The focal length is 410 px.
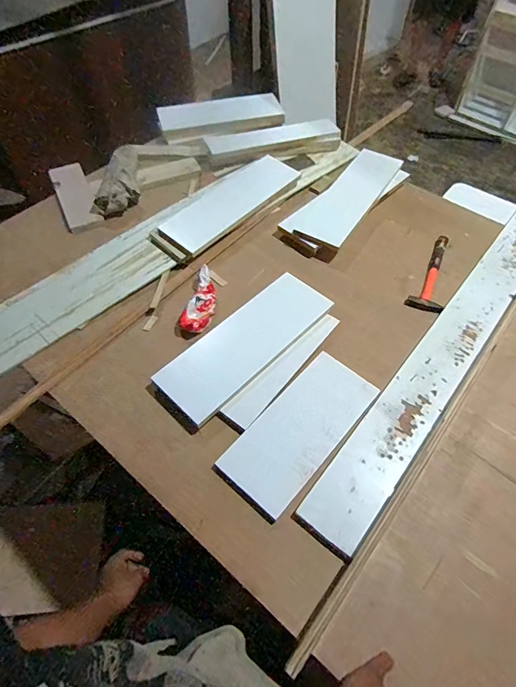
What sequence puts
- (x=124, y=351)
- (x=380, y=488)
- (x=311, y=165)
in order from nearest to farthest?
1. (x=380, y=488)
2. (x=124, y=351)
3. (x=311, y=165)

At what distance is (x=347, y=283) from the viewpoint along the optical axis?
114.6 cm

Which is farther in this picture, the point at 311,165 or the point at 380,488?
the point at 311,165

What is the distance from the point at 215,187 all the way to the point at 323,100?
0.876 metres

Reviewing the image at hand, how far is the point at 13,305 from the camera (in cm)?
104.9

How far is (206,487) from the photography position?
82.8 centimetres

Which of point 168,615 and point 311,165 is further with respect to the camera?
point 311,165

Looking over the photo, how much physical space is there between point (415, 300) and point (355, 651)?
785mm

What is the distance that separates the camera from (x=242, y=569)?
74.7 centimetres

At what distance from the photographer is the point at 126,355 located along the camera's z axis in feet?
3.241

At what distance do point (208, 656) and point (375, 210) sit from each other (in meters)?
1.175

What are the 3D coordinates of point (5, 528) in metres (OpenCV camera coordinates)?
(-0.505, 0.372, 0.823)

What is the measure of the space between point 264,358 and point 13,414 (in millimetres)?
569

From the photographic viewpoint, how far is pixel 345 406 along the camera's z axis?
89.0cm

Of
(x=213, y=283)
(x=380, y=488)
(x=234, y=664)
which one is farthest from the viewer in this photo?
(x=213, y=283)

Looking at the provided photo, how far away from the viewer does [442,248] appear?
1.172 meters

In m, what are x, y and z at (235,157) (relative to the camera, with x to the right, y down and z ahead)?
(-0.074, -0.619, 1.367)

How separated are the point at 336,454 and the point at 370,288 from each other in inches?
19.91

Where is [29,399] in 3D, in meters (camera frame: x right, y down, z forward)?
(-0.515, 0.126, 0.923)

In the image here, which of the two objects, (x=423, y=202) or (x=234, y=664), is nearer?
(x=234, y=664)

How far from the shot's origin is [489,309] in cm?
104.3

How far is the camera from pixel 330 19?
5.393 ft

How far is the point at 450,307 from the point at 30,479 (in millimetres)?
1062
